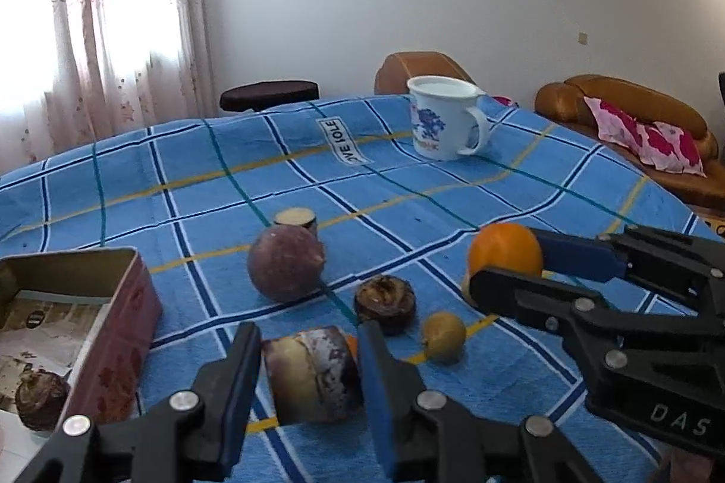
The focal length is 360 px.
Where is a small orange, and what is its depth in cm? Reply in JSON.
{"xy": [502, 245], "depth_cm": 13.2}
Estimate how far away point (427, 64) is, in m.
1.331
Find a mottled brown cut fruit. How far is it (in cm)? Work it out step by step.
Location: (383, 299)
Opposite edges: (359, 286), (413, 317)
Size in the image = √((413 − 359)² + (317 − 286)²) = 62 px
True size ≈ 3.8 cm
Depth = focal length × true size ÷ size in the image = 360 × 3.8 ÷ 62 = 22.1 cm
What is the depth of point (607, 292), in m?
0.212
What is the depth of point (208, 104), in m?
2.313
